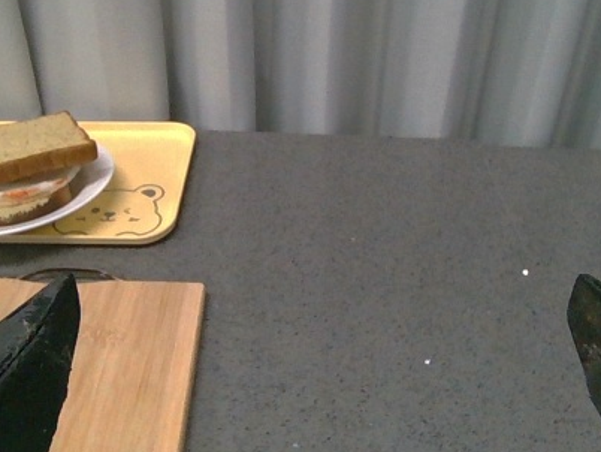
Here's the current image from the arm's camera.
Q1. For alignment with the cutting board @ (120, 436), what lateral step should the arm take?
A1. 0.096m left.

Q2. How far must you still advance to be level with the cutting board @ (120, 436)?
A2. 0.153m.

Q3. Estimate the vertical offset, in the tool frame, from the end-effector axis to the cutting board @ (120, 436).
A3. 0.262m down.

